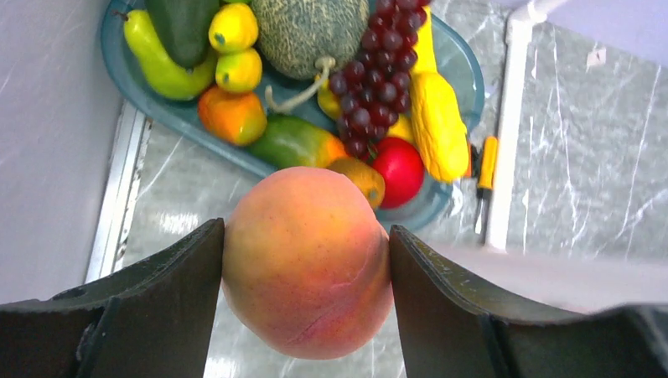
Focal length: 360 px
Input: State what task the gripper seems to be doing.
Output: Picking up or placing a peach-like fruit
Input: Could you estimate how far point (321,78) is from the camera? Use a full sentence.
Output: The distance between the lens and point (321,78) is 351 millimeters.
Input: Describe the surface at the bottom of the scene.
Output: It is a grey, marble-like surface with pale veins and scattered light reflections.
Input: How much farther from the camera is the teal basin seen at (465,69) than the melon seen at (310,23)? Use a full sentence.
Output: Subtracting the depth of the melon seen at (310,23) from that of the teal basin seen at (465,69) gives 93 millimeters.
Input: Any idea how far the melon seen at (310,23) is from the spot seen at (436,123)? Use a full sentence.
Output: A string stretched from the melon seen at (310,23) to the spot seen at (436,123) would measure 153 millimeters.
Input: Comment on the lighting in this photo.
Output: Bright, with speckled reflections
